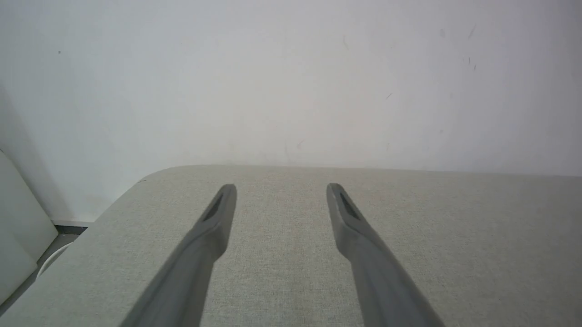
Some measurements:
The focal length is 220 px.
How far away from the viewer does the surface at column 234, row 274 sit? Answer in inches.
9.0 inches
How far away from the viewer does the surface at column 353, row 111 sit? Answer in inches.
21.3 inches
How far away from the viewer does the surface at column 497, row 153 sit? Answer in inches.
23.0 inches
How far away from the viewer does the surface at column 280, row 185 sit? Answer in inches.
15.0 inches
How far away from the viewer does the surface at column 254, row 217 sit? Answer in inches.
12.0 inches
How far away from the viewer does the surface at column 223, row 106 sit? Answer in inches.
21.6 inches
